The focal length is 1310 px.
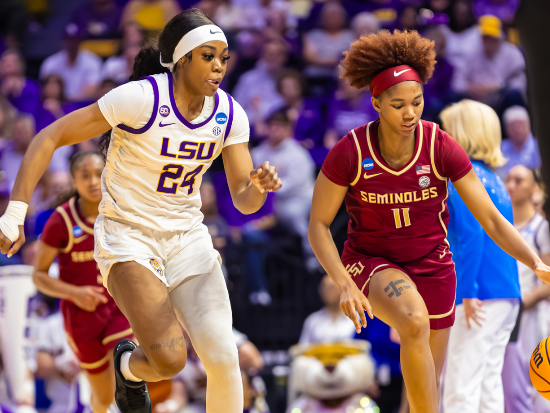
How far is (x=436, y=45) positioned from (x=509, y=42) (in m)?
1.00

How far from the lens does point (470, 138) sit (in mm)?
8653

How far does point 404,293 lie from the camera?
6358mm

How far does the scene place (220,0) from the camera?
1900 cm

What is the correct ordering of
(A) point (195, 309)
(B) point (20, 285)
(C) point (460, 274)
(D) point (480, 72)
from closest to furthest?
1. (A) point (195, 309)
2. (C) point (460, 274)
3. (B) point (20, 285)
4. (D) point (480, 72)

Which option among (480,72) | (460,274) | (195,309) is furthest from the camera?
(480,72)

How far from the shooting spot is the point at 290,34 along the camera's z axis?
18046 mm

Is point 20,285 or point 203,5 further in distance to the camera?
point 203,5

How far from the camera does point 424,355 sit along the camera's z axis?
6291mm

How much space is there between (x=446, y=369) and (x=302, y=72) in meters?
9.33

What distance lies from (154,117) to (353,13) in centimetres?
1199

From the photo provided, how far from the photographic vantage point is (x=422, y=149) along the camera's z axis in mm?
6814

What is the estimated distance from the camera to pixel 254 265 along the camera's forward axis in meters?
13.4

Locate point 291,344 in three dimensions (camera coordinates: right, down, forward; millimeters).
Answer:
(171, 1424, 13531)

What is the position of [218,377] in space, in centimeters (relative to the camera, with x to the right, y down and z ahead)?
(-28, 83, 639)

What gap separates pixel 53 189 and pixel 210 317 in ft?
29.0

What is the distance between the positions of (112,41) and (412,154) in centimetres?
1327

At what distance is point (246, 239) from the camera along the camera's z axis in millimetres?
13845

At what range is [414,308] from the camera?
20.4ft

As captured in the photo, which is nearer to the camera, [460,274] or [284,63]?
[460,274]

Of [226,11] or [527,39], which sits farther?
[226,11]

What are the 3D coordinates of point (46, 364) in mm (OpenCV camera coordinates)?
(-2253, 1553, 12936)

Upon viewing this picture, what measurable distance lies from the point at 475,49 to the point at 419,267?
32.7 feet
